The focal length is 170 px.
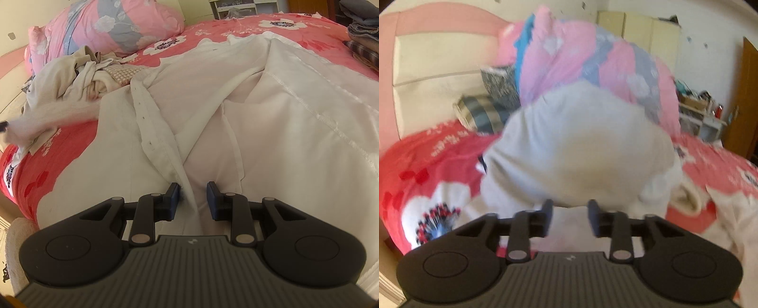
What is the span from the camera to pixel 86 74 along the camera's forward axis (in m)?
0.415

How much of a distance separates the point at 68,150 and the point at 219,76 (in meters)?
0.319

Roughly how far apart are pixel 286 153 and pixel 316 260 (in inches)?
4.28

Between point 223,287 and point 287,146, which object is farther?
point 287,146

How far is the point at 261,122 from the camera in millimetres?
170

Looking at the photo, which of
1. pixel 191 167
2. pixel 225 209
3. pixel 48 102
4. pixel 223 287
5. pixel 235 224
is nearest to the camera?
pixel 223 287

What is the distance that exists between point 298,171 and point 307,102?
9.8 cm

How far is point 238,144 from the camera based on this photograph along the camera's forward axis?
16.2 cm

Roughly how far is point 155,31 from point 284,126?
2.871ft

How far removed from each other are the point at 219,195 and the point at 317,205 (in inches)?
2.87

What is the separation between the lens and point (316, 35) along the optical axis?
39.2cm

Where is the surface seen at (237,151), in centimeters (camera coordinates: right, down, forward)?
(4.0, 0.7, 15.6)

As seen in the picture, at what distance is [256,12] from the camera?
154.9 cm

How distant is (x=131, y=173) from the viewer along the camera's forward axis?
16.4 cm

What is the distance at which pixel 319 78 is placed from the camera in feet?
0.655

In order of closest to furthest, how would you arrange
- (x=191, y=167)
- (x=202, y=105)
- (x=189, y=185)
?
(x=189, y=185) → (x=191, y=167) → (x=202, y=105)

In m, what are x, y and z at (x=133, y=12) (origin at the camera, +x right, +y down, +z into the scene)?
(-0.298, -0.667, 0.671)

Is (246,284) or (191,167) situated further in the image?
(191,167)

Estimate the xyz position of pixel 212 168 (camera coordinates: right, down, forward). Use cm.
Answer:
(1.8, 2.1, 15.2)

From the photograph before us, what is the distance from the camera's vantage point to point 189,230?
10.7cm

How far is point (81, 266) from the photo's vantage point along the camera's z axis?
3.6 centimetres

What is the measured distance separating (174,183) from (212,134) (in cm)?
7.6

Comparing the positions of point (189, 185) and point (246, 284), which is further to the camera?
point (189, 185)
